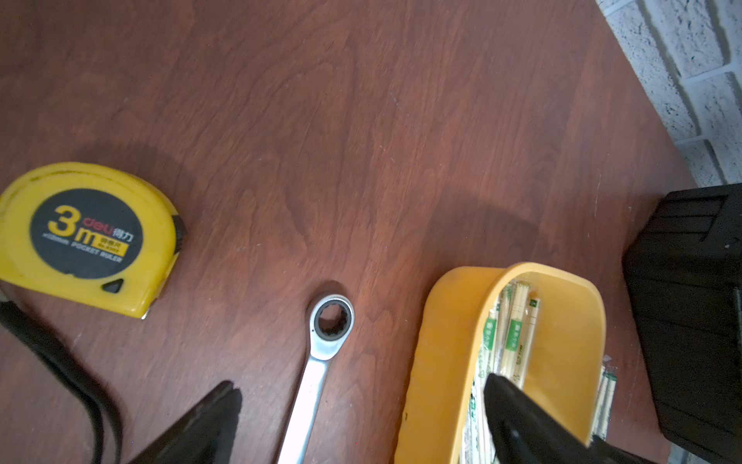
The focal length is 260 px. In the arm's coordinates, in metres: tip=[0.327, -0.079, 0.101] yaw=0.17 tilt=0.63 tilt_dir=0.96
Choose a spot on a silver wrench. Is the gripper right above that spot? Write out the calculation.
Silver wrench: pixel (325, 340)
Spot straight below the gripper: (311, 316)
Gap right in the picture ≈ 0.008 m
Gap up in the picture ≈ -0.016 m
Picture right, in the arm's axes = (cos(yaw), sin(yaw)) = (cos(0.17), sin(0.17)) = (0.986, 0.169)
Picture up, in the arm's axes = (-sin(yaw), cos(yaw)) = (-0.169, 0.986)
Move = gap right × picture right + gap up × picture up = 0.008 × (0.986, 0.169) + (-0.016) × (-0.169, 0.986) = (0.011, -0.014) m
New position = tip + move = (0.327, -0.079) + (0.011, -0.014) = (0.338, -0.093) m
Distance to move = √(0.011² + (-0.014)²) = 0.018 m
Lined up (within 0.02 m)? 0.018 < 0.02, so yes
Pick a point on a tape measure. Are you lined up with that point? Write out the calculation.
Tape measure: pixel (94, 231)
Spot straight below the gripper: (311, 316)
Gap right in the picture ≈ -0.093 m
Gap up in the picture ≈ 0.053 m
Picture right, in the arm's axes = (cos(yaw), sin(yaw)) = (cos(0.17), sin(0.17)) = (0.986, 0.169)
Picture up, in the arm's axes = (-sin(yaw), cos(yaw)) = (-0.169, 0.986)
Move = gap right × picture right + gap up × picture up = -0.093 × (0.986, 0.169) + 0.053 × (-0.169, 0.986) = (-0.101, 0.037) m
New position = tip + move = (0.327, -0.079) + (-0.101, 0.037) = (0.226, -0.042) m
Distance to move = √((-0.101)² + 0.037²) = 0.108 m
Lined up (within 0.02 m)? 0.108 ≥ 0.02, so no
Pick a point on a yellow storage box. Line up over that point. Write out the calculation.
Yellow storage box: pixel (562, 376)
Spot straight below the gripper: (311, 316)
Gap right in the picture ≈ 0.235 m
Gap up in the picture ≈ -0.083 m
Picture right, in the arm's axes = (cos(yaw), sin(yaw)) = (cos(0.17), sin(0.17)) = (0.986, 0.169)
Picture up, in the arm's axes = (-sin(yaw), cos(yaw)) = (-0.169, 0.986)
Move = gap right × picture right + gap up × picture up = 0.235 × (0.986, 0.169) + (-0.083) × (-0.169, 0.986) = (0.246, -0.042) m
New position = tip + move = (0.327, -0.079) + (0.246, -0.042) = (0.573, -0.121) m
Distance to move = √(0.246² + (-0.042)²) = 0.250 m
Already lined up (within 0.02 m)? 0.250 ≥ 0.02, so no
